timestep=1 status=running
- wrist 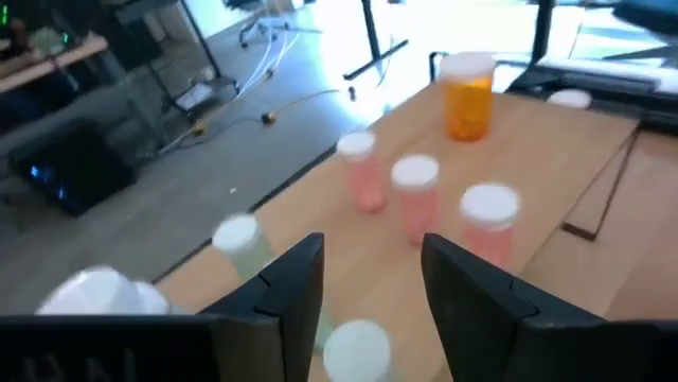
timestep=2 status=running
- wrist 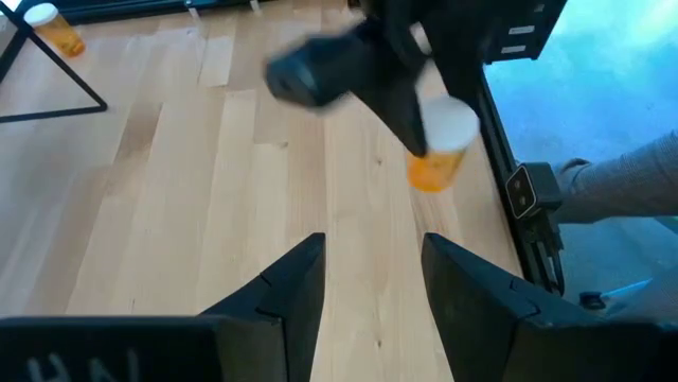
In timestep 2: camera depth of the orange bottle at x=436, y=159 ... 0.23 metres.
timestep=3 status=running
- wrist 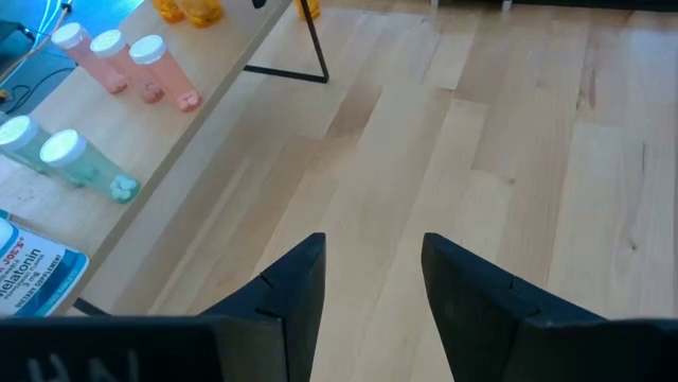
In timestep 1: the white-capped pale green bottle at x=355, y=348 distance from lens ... 0.13 metres.
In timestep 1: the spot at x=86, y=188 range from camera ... 2.28 metres.
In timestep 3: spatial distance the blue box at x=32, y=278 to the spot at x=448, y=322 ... 0.26 metres.
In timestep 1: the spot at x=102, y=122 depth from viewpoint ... 2.65 metres.
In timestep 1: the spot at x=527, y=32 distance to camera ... 2.41 metres.
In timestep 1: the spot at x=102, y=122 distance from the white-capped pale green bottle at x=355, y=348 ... 3.21 metres.
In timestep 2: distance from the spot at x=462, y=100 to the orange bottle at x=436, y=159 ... 0.05 metres.
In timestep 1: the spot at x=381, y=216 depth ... 0.26 metres.
